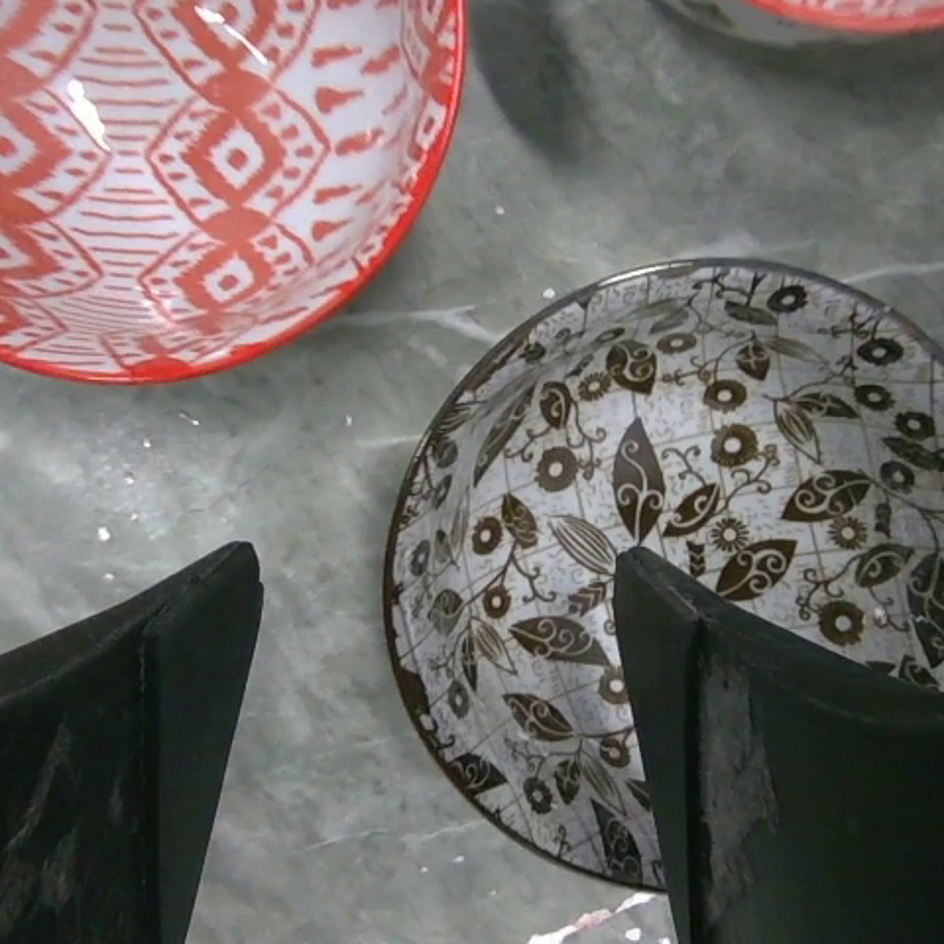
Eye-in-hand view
Input: Does the TCP fall short of the red-patterned bowl at (x=111, y=191) after 4 cm along its heading?
Output: Yes.
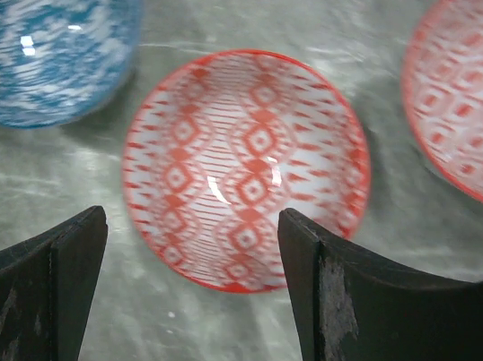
Input: Does the TCP fall short of the blue bowl at (x=38, y=35) after 7 cm along its heading?
Output: Yes.
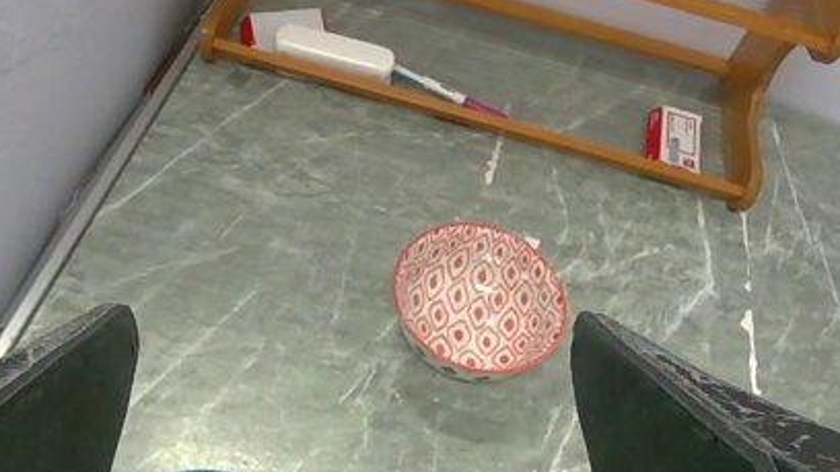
Input: Does the TCP fall short of the red bowl at (x=476, y=293) after 10 cm along its heading?
Output: Yes.
